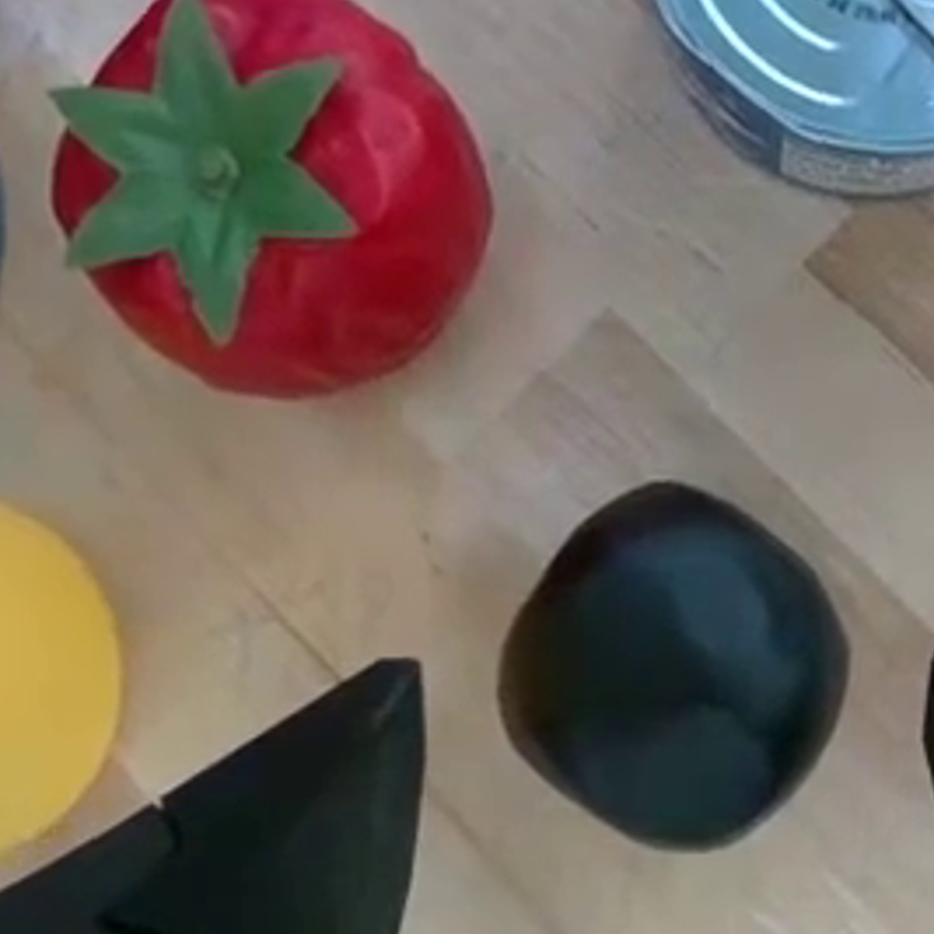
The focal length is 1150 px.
Q1. Name the side of the red tomato-like fruit located at (267, 187) where the small dark round fruit located at (673, 662) is, right or left.
A1. right

Q2. If you cut the photo vertically between the red tomato-like fruit located at (267, 187) and the small dark round fruit located at (673, 662), would the small dark round fruit located at (673, 662) be on the right-hand piece?
A2. yes

